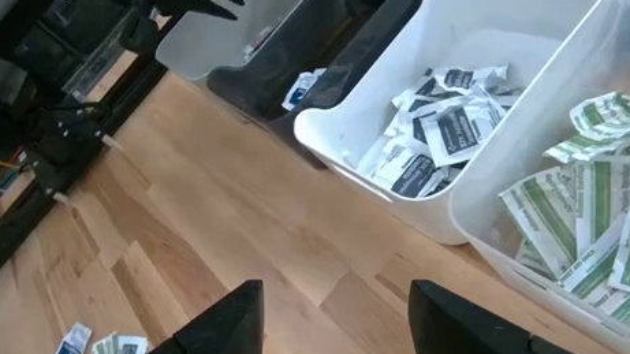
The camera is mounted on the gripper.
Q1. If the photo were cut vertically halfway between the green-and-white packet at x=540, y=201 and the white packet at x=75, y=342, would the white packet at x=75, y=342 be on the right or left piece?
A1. left

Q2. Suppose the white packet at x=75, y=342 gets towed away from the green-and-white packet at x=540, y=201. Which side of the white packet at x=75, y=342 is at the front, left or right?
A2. left

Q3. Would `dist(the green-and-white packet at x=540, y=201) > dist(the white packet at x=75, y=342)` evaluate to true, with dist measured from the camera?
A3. no

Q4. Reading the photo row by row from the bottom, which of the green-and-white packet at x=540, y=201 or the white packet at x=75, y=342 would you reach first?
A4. the white packet

